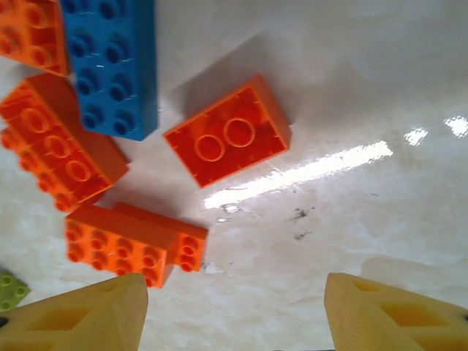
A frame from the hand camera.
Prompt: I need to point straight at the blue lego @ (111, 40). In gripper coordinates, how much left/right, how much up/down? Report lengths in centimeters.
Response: Left by 5.0 centimeters, up by 7.3 centimeters

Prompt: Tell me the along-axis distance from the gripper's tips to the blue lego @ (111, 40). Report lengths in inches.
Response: Around 2.3 inches

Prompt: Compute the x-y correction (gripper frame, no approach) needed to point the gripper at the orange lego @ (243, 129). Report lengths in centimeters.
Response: Right by 0.3 centimeters, up by 3.7 centimeters

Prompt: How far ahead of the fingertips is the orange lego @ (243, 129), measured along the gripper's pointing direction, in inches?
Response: Around 2.1 inches

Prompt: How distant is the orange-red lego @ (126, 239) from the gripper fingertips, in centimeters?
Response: Around 9.1 centimeters

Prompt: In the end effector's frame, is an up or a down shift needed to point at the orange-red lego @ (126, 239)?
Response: Down

